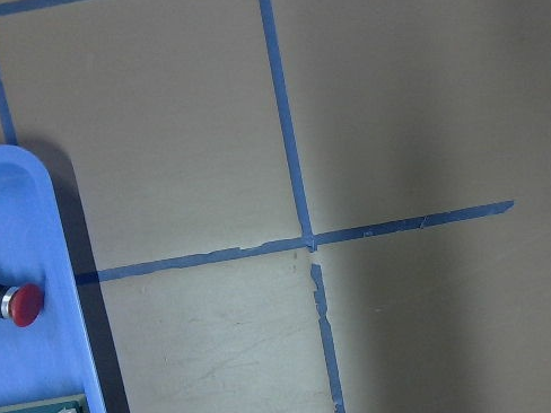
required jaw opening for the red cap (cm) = 3.2
